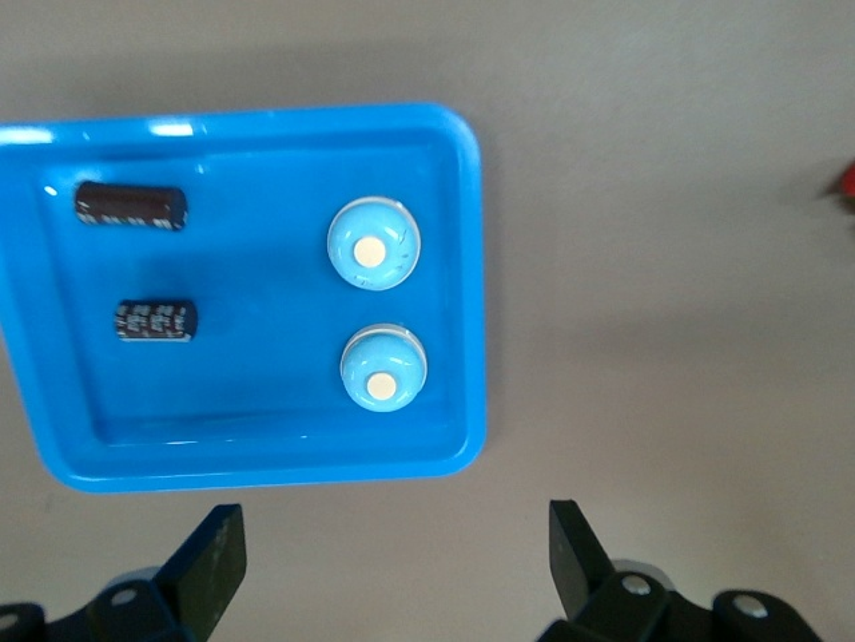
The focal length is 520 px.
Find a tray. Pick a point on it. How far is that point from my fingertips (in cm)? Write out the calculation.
Where the fingertips would meet: at (396, 511), depth ~ 16.4 cm
Tray: at (245, 404), depth ~ 40.6 cm
Ahead = object depth - fingertip depth = 40.6 - 16.4 = 24.2 cm
Right of the fingertips ~ -13.5 cm
Down from the fingertips ~ 0.4 cm
Total distance = sqrt(ahead**2 + right**2 + down**2) = sqrt(24.2**2 + (-13.5)**2 + 0.4**2) = 27.7 cm
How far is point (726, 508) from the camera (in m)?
0.443
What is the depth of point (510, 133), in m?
0.351
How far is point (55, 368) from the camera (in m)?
0.380
